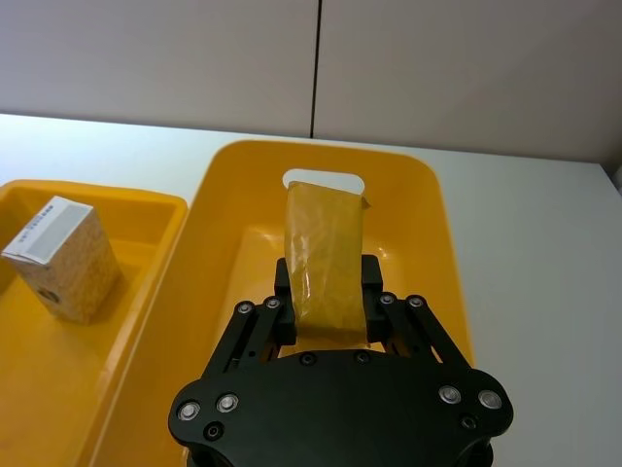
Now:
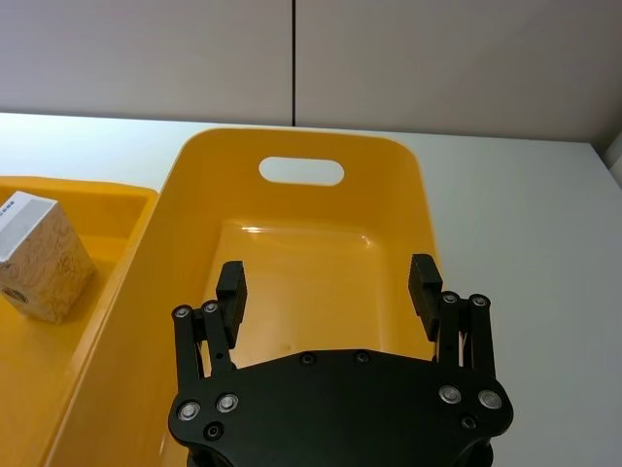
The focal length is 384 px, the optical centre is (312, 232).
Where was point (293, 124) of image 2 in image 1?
[312, 135]
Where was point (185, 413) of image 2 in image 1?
on the gripper
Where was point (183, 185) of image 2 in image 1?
[211, 194]
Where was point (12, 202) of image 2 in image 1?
[51, 207]
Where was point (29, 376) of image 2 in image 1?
[59, 374]
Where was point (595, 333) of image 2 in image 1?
[606, 349]
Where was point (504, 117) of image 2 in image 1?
[518, 135]
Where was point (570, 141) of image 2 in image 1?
[581, 160]
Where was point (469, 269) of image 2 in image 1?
[483, 283]
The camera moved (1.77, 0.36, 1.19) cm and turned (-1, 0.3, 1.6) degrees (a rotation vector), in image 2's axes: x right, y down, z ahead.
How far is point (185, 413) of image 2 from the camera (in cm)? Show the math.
Match in image 1: it moves with the camera, so can't triangulate
Estimated depth ≈ 11.2 cm
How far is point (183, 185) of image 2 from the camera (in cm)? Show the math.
Match in image 1: (211, 194)
Lens distortion: small
Corrected for the turn = (211, 194) rotated by (1, -0.3, -1.6) degrees = (208, 190)
Disparity in x = 208 - 183 = 25 px
Pixels from centre = 208 - 312 = -104 px
Depth = (focal length × move right - pixels from centre × move ahead) / disparity = (384 × 1.77 - (-104) × 1.19) / 25 = (679.68 - (-123.76)) / 25 = 803.44 / 25 = 32.1 cm
